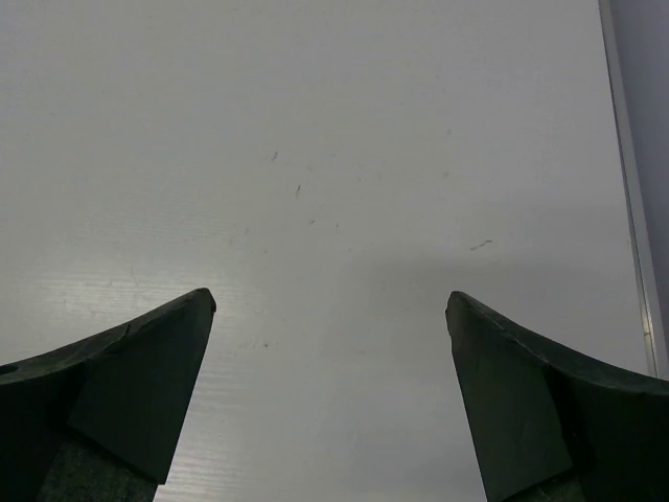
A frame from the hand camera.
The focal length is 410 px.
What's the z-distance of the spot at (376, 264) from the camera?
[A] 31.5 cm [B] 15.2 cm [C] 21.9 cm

[A] 31.5 cm

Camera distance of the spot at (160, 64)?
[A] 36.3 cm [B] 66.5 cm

[A] 36.3 cm

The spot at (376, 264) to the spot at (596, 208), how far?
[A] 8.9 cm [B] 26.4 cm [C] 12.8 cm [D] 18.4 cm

[D] 18.4 cm

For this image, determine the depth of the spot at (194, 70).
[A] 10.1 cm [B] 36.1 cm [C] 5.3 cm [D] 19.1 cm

[B] 36.1 cm

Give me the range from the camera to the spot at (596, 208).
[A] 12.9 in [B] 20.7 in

[A] 12.9 in

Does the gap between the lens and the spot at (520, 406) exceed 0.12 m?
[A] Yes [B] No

[B] No

